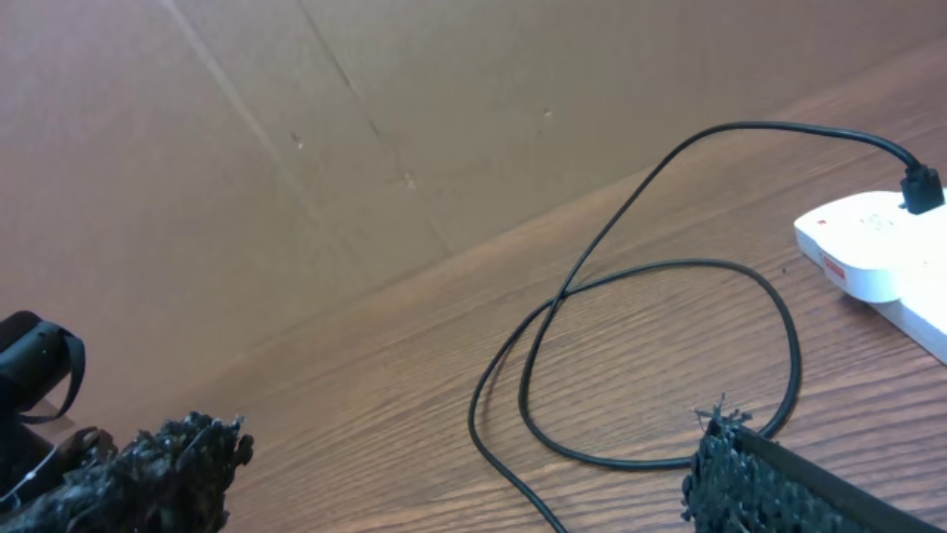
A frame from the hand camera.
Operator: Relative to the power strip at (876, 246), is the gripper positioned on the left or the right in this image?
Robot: Left.
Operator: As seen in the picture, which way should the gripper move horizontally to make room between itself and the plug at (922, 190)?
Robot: Left.
